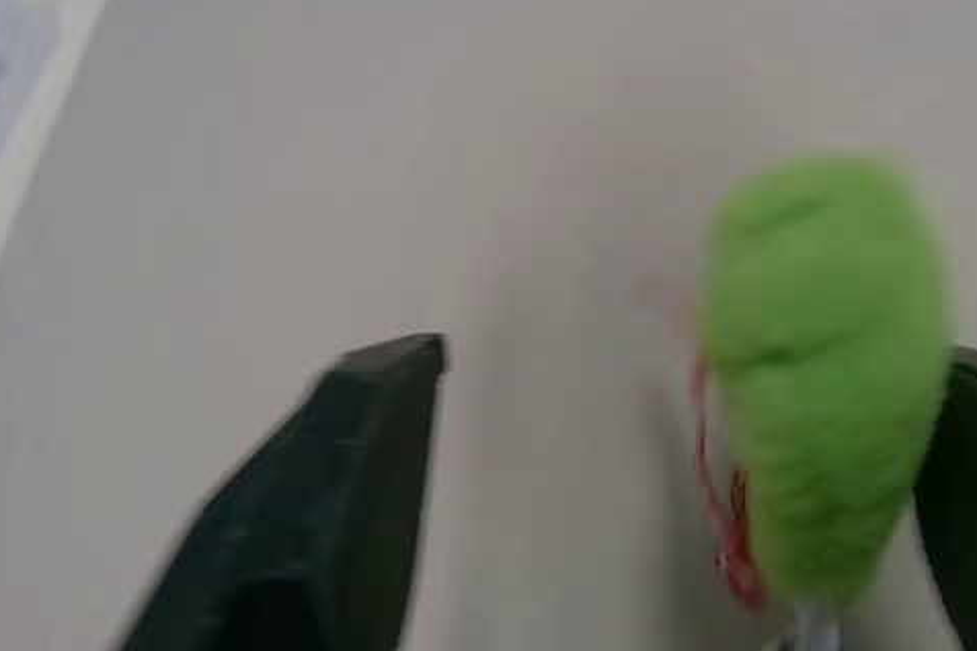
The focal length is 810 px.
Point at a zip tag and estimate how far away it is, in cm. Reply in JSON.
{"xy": [828, 372], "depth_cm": 7.5}
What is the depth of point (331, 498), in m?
0.065
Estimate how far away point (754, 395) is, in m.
0.077
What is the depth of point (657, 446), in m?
0.137
